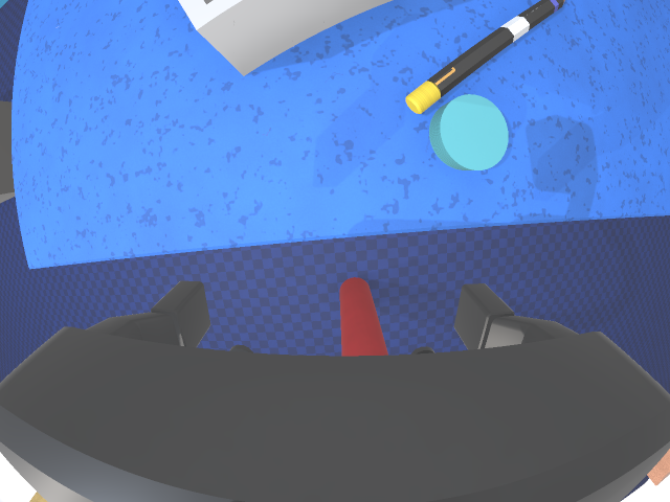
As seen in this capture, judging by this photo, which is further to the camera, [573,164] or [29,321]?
[29,321]

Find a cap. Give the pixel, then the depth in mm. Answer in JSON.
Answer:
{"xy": [469, 133], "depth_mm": 111}

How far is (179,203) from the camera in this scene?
134 millimetres

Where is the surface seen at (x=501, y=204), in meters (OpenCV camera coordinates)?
(0.083, -0.023, 0.134)

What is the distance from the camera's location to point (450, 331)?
0.93m

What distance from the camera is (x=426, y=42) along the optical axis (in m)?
0.11

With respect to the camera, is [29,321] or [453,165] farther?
[29,321]

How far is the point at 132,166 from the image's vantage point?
0.13 m

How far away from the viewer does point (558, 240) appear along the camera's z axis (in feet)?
2.78

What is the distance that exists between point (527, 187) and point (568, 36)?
4.08 inches

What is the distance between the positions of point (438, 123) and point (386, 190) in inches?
1.49

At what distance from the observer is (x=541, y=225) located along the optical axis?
2.741 ft

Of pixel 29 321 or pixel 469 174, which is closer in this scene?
pixel 469 174

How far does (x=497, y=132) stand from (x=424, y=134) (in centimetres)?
3.3

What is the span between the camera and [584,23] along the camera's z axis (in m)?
0.10

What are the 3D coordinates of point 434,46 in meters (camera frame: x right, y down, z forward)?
(0.047, -0.096, 0.114)

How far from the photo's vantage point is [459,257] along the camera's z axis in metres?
0.86

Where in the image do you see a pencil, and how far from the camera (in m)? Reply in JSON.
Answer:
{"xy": [478, 55], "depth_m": 0.107}

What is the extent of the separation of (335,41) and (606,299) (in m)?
1.44
